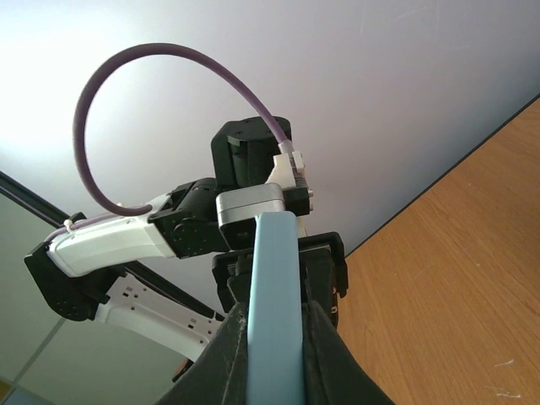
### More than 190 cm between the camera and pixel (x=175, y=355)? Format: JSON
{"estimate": false}

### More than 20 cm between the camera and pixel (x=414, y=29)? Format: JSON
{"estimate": true}

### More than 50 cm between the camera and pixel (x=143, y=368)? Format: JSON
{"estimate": true}

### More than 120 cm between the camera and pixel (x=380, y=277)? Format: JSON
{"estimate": false}

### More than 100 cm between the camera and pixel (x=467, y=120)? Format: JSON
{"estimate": false}

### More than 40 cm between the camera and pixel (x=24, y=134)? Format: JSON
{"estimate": true}

